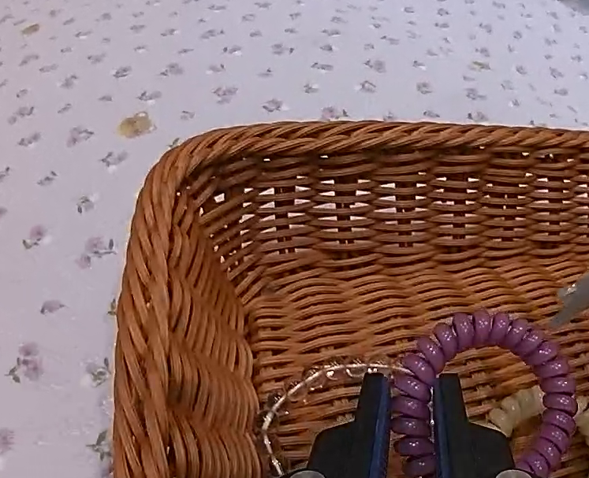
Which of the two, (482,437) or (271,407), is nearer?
(482,437)

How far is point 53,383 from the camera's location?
0.163 metres

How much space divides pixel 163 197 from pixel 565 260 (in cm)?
17.9

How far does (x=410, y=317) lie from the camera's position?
7.23 inches

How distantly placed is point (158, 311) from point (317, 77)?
23.7 cm

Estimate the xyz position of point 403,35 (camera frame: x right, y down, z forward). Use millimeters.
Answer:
(85, -175, 384)

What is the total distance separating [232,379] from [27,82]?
289 mm

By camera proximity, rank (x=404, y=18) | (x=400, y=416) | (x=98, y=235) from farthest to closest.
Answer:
(x=404, y=18) > (x=98, y=235) > (x=400, y=416)

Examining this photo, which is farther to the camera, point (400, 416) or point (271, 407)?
point (271, 407)

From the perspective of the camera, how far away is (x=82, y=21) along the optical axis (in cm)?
38.2

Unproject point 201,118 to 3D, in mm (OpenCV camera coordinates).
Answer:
(-57, -70, 279)

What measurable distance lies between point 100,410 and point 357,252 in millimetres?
119

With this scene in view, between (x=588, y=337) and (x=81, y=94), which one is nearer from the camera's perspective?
(x=588, y=337)

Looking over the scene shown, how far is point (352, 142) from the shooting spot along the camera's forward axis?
176mm

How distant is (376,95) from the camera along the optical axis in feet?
1.004

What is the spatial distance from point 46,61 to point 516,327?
372 millimetres

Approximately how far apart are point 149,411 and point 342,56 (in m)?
0.301

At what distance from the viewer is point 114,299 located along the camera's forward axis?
0.193 meters

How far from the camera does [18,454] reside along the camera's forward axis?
0.141 meters

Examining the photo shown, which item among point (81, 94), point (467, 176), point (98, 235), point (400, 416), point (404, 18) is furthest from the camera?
point (404, 18)

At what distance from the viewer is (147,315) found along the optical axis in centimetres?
12.3

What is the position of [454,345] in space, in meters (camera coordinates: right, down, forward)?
(0.043, 0.029, 0.124)

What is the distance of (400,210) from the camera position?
19.2cm
